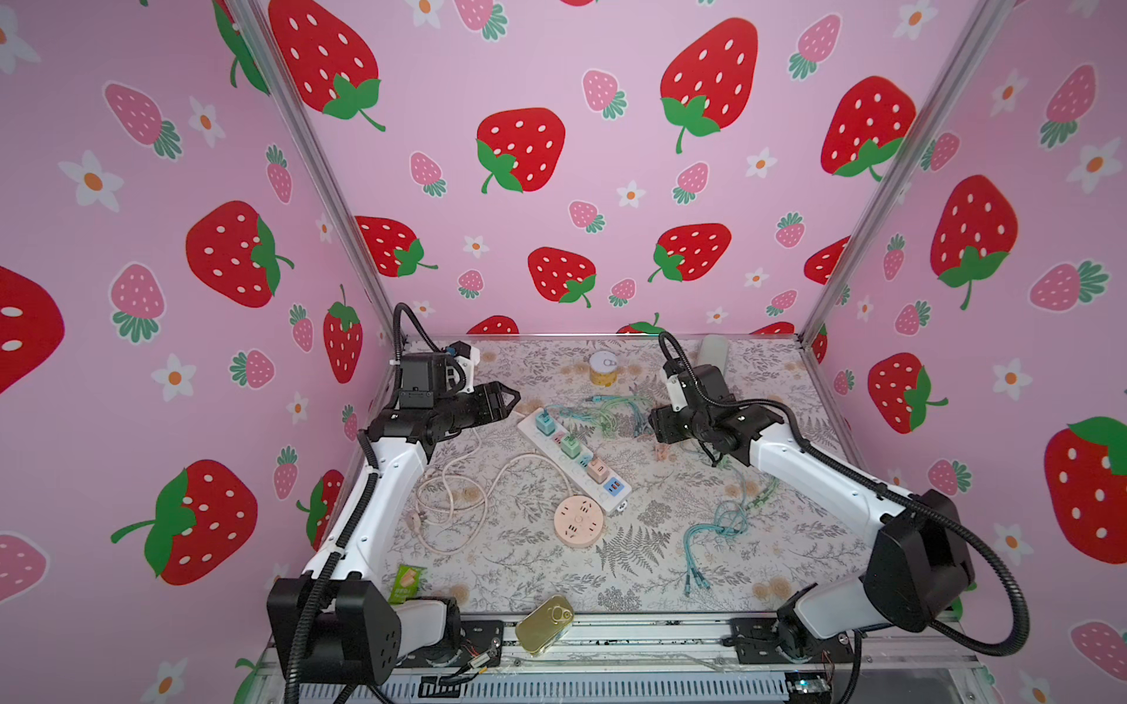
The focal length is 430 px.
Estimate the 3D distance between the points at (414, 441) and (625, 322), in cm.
82.0
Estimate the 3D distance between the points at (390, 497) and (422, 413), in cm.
12.9
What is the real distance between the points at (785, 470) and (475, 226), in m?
0.84
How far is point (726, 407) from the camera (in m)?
0.66
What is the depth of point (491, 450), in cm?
101.1
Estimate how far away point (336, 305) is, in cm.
96.9
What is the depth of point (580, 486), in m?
0.92
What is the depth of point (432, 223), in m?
1.01
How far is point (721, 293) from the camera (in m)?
1.18
